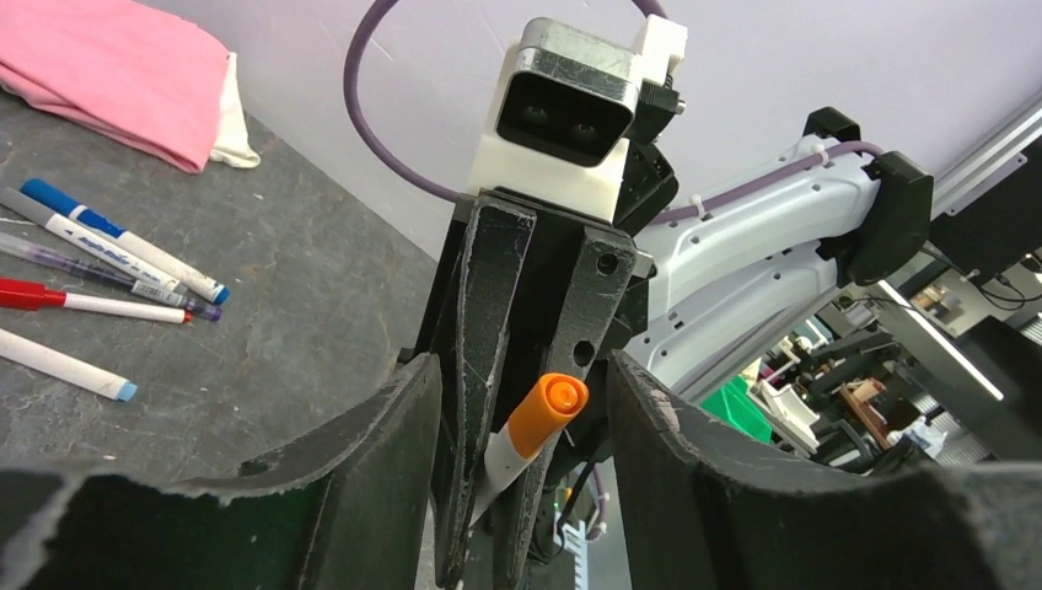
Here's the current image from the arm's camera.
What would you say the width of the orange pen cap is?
1.1 centimetres
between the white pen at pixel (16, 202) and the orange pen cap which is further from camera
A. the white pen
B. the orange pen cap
A. the white pen
